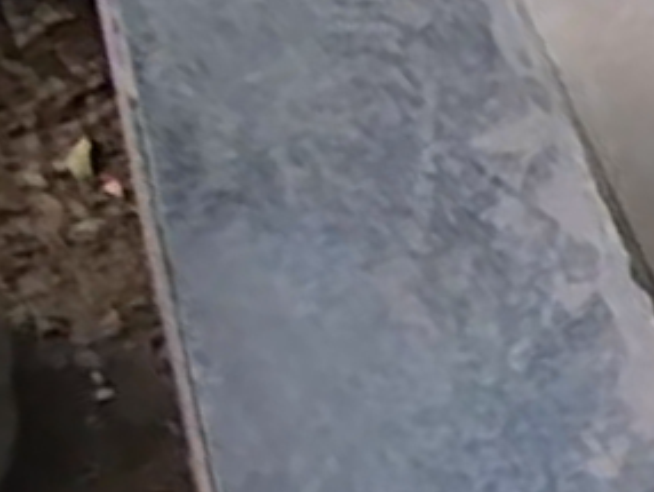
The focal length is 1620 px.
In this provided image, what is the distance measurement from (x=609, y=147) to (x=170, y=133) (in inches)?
21.66

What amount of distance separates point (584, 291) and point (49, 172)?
0.972 ft

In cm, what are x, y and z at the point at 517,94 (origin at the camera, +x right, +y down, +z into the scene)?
(7.0, -5.5, 58.9)

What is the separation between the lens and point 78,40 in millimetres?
791

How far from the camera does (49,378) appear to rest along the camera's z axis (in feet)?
2.144

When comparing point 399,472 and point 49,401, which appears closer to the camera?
point 399,472

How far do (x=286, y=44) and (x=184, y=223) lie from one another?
0.091 m

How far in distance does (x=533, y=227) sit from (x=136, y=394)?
190 mm

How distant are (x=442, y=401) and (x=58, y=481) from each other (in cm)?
17.9

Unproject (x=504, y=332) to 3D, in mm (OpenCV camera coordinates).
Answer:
(57, 28, 525)

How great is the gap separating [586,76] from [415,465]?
0.666m

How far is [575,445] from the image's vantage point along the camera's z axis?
50.0 cm

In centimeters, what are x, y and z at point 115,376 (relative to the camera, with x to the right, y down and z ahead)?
(-8.5, 5.2, 65.7)

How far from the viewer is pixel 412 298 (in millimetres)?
539

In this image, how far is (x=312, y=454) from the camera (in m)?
0.503

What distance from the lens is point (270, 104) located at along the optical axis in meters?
0.593

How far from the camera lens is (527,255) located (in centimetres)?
54.4

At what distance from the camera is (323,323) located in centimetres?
53.4

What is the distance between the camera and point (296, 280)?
0.547 meters
